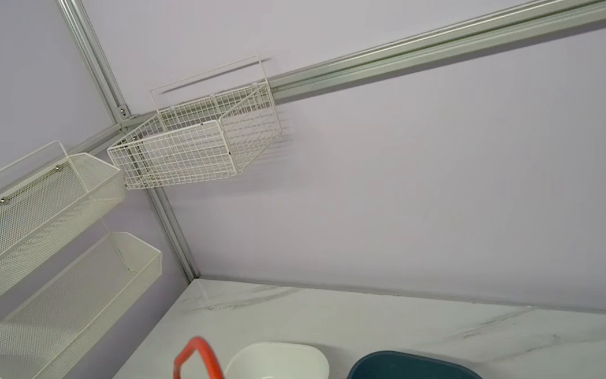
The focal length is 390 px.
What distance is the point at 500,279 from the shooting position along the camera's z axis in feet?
2.225

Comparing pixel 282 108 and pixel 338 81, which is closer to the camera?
pixel 338 81

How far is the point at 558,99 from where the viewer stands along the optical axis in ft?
1.771

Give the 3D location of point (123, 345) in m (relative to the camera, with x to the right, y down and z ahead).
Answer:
(-0.402, 0.329, 0.794)

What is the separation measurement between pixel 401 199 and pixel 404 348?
0.221 metres

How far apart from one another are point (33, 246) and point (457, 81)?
2.063 ft

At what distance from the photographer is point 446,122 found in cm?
59.7

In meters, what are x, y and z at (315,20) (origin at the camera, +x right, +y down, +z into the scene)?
(0.011, -0.225, 0.589)

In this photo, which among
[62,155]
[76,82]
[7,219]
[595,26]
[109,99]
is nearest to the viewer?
[595,26]

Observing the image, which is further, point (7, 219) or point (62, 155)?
point (62, 155)

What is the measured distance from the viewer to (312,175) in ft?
2.362

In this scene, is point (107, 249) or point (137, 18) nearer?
point (137, 18)

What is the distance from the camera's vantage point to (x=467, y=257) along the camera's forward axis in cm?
68.2

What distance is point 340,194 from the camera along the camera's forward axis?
0.717 m

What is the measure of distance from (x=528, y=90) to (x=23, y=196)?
2.519ft

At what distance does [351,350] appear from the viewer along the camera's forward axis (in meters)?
0.645

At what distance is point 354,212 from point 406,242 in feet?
0.321

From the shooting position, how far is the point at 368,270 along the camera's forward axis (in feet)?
2.530

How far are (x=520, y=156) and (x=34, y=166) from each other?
77.7 cm

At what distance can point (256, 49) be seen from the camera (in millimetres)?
642

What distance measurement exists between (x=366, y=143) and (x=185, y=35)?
35.8 cm

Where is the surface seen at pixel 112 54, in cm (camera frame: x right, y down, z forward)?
(-39.3, -26.1, 76.1)

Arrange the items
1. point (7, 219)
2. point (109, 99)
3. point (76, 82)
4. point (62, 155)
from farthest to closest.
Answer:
point (109, 99) > point (76, 82) > point (62, 155) > point (7, 219)
